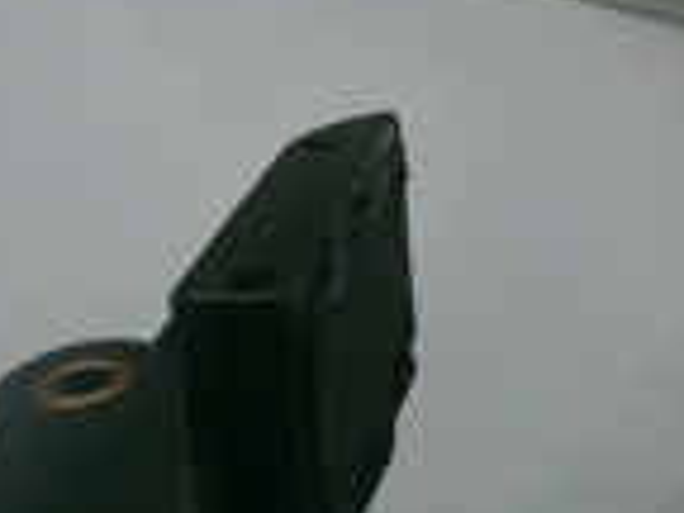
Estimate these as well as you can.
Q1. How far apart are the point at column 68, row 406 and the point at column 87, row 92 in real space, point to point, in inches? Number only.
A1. 5.6

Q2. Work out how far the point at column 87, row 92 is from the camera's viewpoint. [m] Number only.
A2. 0.210

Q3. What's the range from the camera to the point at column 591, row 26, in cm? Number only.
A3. 20.2

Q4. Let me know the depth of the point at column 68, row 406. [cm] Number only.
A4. 7.6

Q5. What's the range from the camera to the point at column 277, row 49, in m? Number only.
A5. 0.210

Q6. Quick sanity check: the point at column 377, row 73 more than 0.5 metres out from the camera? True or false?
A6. false

